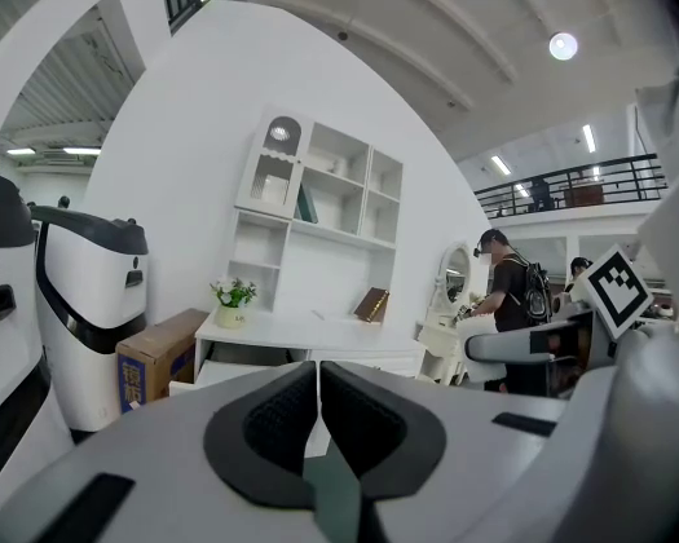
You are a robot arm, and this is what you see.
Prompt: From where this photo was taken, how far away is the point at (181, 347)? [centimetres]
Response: 56.5 cm.

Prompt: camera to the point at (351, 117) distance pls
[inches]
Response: 52.8 in.

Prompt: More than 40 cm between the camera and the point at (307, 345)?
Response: Yep.

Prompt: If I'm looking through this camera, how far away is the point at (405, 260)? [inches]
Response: 63.3 in.

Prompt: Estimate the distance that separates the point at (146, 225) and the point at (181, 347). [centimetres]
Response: 80.8 cm.

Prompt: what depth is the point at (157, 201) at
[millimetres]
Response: 827 mm.

